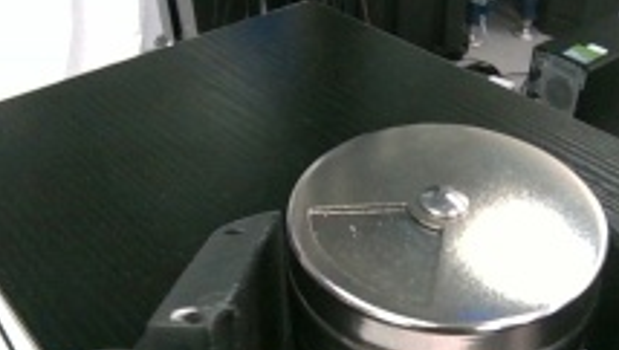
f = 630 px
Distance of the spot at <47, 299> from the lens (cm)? 17.7
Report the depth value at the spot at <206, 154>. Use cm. 23.1
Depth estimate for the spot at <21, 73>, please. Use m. 1.692
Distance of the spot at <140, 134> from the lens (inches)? 9.6
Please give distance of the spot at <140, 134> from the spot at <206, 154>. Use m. 0.030
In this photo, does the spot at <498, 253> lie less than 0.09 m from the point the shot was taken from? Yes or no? yes
